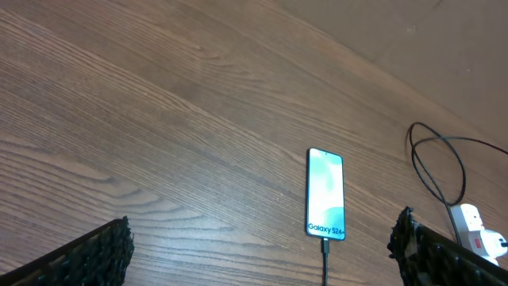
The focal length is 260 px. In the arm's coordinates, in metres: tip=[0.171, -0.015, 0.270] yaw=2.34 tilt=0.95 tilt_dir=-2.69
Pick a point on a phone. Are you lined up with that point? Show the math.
Phone: pixel (325, 170)
Where the gripper would land, going straight down: (164, 252)
Offset right in the image ≈ 0.262 m
Offset up in the image ≈ 0.143 m
Image right, in the arm's axes = (cos(yaw), sin(yaw)) = (cos(2.34), sin(2.34)) = (-0.696, 0.718)
Image up, in the arm's axes = (-sin(yaw), cos(yaw)) = (-0.718, -0.696)
Move = offset right × image right + offset up × image up = 0.262 × (-0.696, 0.718) + 0.143 × (-0.718, -0.696) = (-0.285, 0.089) m
Goal = tip + move = (0.171, -0.015) + (-0.285, 0.089) = (-0.114, 0.074) m
Distance to move = √((-0.285)² + 0.089²) = 0.299 m
Lined up (within 0.02 m)? 0.299 ≥ 0.02, so no
